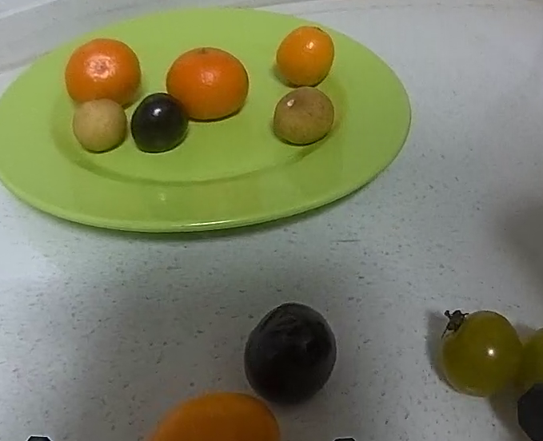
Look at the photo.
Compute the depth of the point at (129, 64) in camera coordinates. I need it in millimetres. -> The depth is 239mm.
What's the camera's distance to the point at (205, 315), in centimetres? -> The depth is 16.7cm.
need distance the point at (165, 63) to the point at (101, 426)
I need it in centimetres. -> I'd say 22.4cm.
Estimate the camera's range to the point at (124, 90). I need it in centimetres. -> I'd estimate 24.0cm.
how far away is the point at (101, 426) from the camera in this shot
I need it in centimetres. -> Roughly 13.5cm from the viewpoint.
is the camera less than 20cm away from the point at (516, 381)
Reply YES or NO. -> YES
